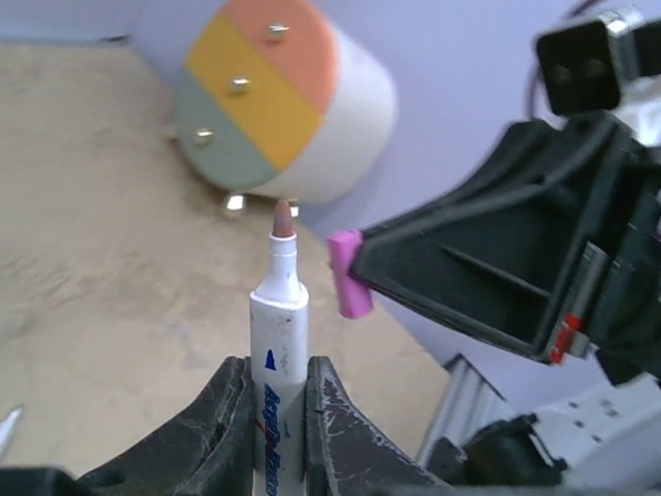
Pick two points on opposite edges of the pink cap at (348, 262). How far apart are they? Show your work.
Actual size ~ 3.1 cm
Edge pixels: (343, 232), (357, 317)
Size in the image = sqrt((357 - 343)**2 + (317 - 232)**2) = 86 px
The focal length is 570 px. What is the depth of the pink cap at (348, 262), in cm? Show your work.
Depth = focal length * actual size / size in the image = 570 * 3.1 / 86 = 20.5 cm
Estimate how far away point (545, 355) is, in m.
0.213
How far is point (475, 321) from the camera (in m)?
0.213
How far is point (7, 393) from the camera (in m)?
0.411
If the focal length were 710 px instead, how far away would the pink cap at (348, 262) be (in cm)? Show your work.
Depth = focal length * actual size / size in the image = 710 * 3.1 / 86 = 25.6 cm
